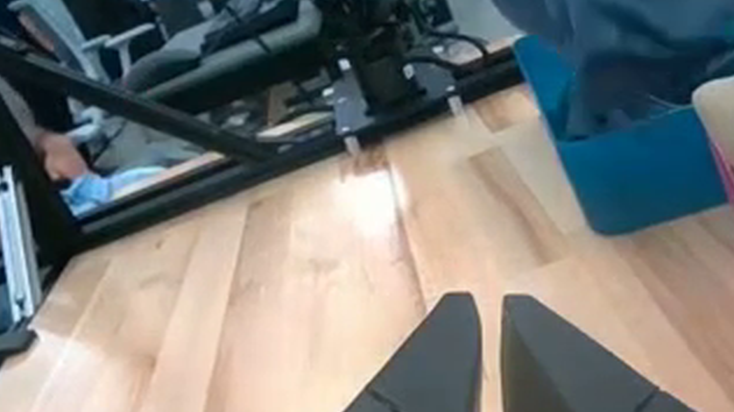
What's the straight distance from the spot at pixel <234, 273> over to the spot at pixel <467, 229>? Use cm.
19.6 cm

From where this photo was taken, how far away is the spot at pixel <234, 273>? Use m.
0.602 m

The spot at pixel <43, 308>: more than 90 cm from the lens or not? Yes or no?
no

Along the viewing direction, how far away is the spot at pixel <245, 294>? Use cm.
56.0 cm

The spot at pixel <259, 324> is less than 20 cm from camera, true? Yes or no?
no

